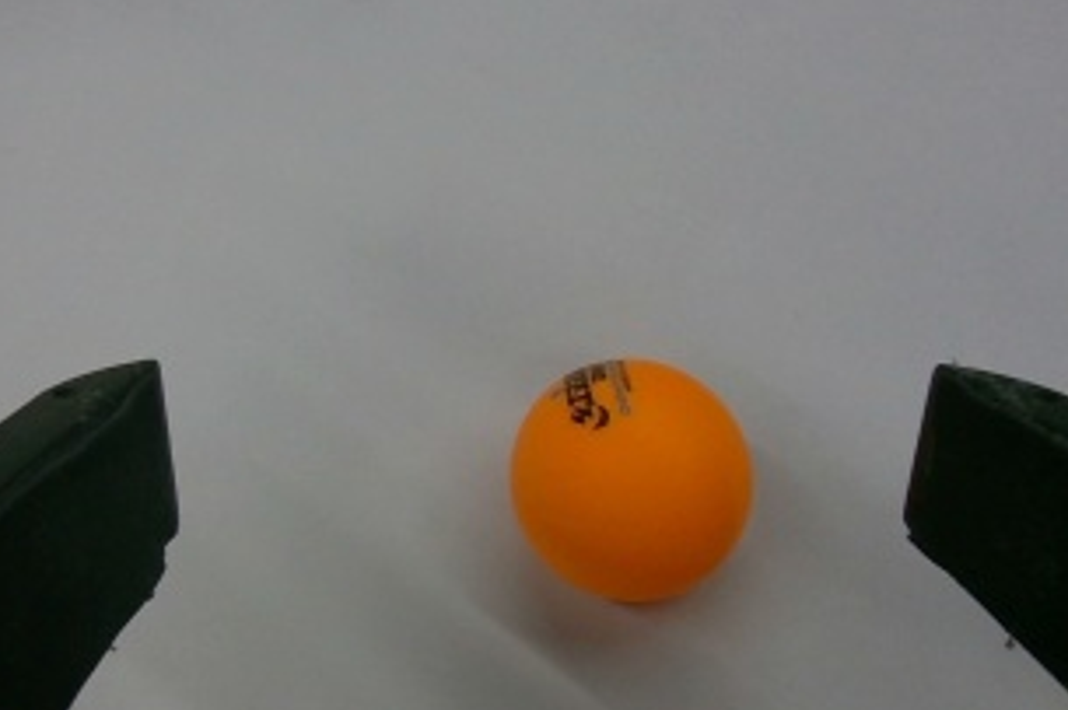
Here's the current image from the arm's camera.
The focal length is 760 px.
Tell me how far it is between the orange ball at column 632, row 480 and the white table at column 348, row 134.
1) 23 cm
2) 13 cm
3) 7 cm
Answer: 2)
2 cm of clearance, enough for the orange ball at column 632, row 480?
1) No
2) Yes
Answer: 1)
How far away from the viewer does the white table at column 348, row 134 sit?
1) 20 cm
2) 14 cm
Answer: 1)
